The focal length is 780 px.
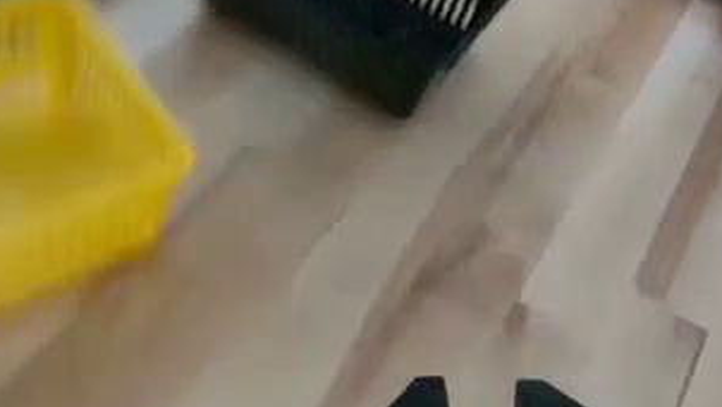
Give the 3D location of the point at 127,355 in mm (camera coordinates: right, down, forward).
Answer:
(-89, 59, 299)

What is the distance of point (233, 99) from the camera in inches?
15.44

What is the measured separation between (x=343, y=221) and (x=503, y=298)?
0.081 meters

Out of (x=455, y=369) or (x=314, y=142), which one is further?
(x=314, y=142)

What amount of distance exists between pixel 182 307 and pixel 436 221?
12.4 centimetres

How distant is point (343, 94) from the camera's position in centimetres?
40.7

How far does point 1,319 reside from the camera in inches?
11.73

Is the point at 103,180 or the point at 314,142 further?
the point at 314,142

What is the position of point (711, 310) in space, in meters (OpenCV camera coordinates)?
(0.172, 0.052, 0.365)

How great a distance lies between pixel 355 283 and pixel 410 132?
9.8 cm

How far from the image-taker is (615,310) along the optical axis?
0.354m

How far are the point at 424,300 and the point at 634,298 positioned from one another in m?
0.105

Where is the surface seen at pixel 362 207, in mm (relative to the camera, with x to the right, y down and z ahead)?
(1, 2, 365)

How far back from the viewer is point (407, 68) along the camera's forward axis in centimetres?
36.3

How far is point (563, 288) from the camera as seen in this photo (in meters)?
0.357

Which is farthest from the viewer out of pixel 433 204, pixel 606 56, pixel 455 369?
pixel 606 56

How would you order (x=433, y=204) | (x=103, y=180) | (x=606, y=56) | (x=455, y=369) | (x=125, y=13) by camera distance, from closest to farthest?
(x=455, y=369), (x=103, y=180), (x=433, y=204), (x=125, y=13), (x=606, y=56)

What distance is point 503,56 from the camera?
1.482ft

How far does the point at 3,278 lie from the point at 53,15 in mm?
118

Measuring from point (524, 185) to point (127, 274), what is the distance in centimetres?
19.6

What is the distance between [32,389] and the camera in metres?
0.284

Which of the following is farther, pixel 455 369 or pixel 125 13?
pixel 125 13

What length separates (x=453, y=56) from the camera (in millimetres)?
364
